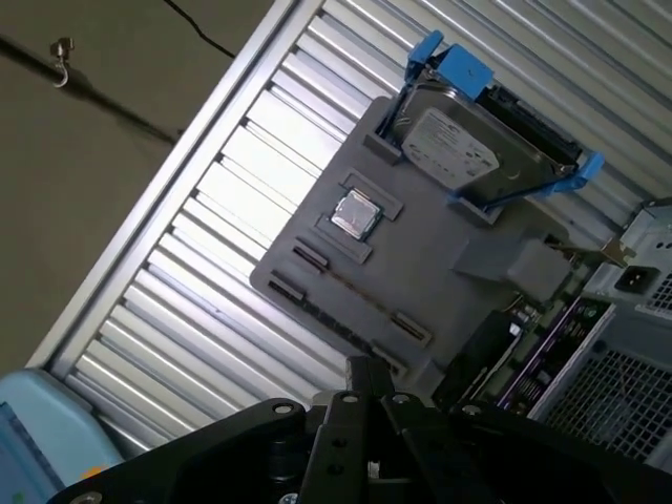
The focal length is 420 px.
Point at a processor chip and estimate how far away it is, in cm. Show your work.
Location: (355, 214)
Edge pixels: (339, 202), (373, 226)
Size in pixels = sqrt((373 - 339)^2 + (226 - 202)^2) = 42 px
Actual size ≈ 3.5 cm
Depth = focal length * actual size / size in pixels = 420 * 3.5 / 42 = 35.0 cm
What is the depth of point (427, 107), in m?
0.25
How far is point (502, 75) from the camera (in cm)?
37.3
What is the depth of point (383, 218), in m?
0.37
